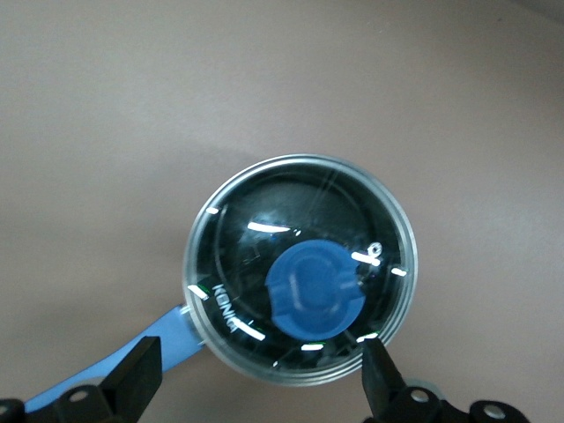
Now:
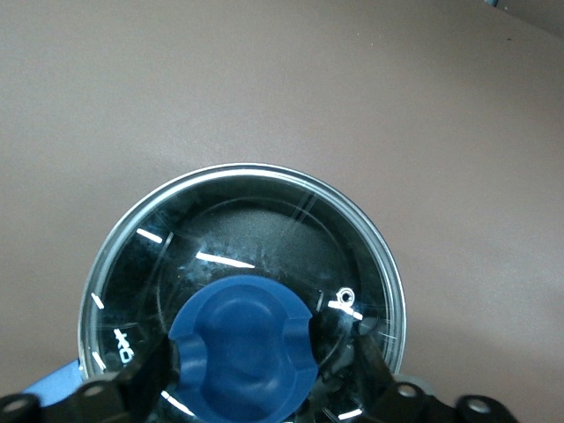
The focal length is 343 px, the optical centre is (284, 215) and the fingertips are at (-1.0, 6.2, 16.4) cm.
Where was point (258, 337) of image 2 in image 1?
[323, 280]
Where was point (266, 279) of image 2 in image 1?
[325, 242]
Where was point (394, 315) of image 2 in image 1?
[407, 261]
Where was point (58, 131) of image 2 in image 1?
[119, 126]
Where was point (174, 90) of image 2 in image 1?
[213, 83]
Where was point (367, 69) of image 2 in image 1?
[376, 55]
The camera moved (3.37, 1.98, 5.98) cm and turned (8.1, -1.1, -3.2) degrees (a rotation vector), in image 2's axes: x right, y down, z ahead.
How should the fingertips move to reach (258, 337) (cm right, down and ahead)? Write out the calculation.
In image 1: (323, 280)
Lens distortion: small
Corrected for the turn = (323, 280) rotated by (-8.1, 1.1, 3.2) degrees = (326, 335)
Shift in x = 326 - 258 = 68 px
Pixels from centre = 326 - 284 = 42 px
Depth = (focal length × move right - pixels from centre × move ahead) / shift = (343 × 3.37 - 42 × 5.98) / 68 = (1155.91 - 251.16) / 68 = 904.75 / 68 = 13.3 cm
Right of the camera = (x - centre x) × depth / focal length = (258 - 284) × 13.3 / 343 = -1.0 cm
Down from the camera = (y - centre y) × depth / focal length = (337 - 215) × 13.3 / 343 = 4.7 cm
Offset = (right, down, depth) - fingertips = (-1.0, 4.7, 13.3) - (-1.0, 6.2, 16.4) = (0.0, -1.5, -3.1) cm
Between the fingers? maybe
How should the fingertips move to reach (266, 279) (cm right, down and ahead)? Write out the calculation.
In image 1: (325, 242)
Lens distortion: small
Corrected for the turn = (325, 242) rotated by (-8.1, 1.1, 3.2) degrees = (330, 294)
Shift in x = 330 - 266 = 64 px
Pixels from centre = 330 - 284 = 46 px
Depth = (focal length × move right - pixels from centre × move ahead) / shift = (343 × 3.37 - 46 × 5.98) / 64 = (1155.91 - 275.08) / 64 = 880.83 / 64 = 13.8 cm
Right of the camera = (x - centre x) × depth / focal length = (266 - 284) × 13.8 / 343 = -0.7 cm
Down from the camera = (y - centre y) × depth / focal length = (279 - 215) × 13.8 / 343 = 2.6 cm
Offset = (right, down, depth) - fingertips = (-0.7, 2.6, 13.8) - (-1.0, 6.2, 16.4) = (0.3, -3.6, -2.6) cm
Between the fingers? no
